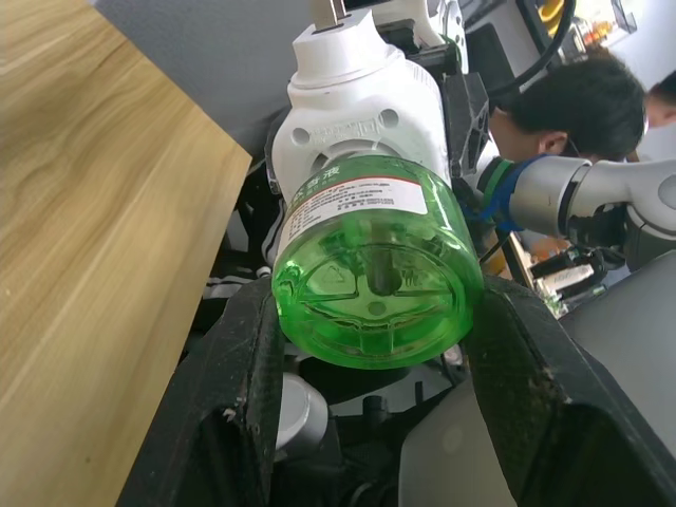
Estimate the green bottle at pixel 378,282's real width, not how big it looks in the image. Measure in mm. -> 41 millimetres wide.
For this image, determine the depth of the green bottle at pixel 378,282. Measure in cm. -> It's 8.4 centimetres away.
